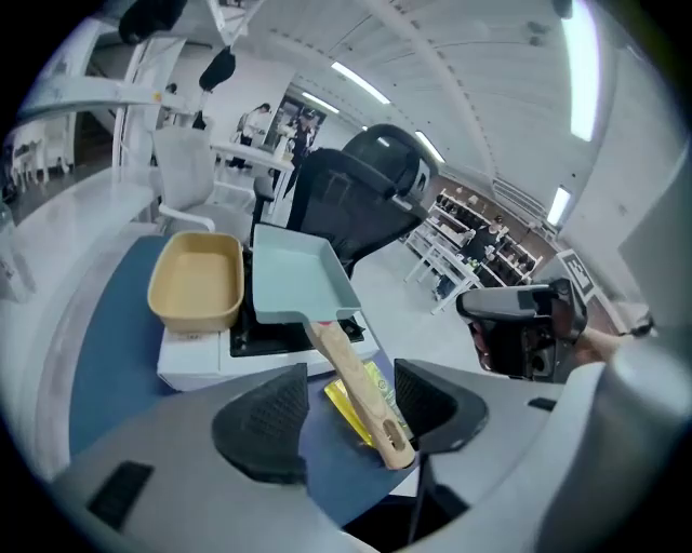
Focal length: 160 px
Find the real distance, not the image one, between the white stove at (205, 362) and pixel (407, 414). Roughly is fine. ~211 mm
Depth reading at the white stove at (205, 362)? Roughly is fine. ~141 mm
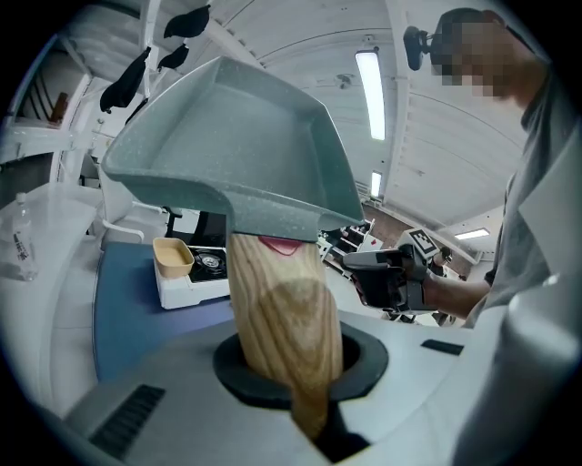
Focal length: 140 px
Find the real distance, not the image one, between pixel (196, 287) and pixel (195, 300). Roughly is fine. ~55 mm
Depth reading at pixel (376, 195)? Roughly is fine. ~3252 mm
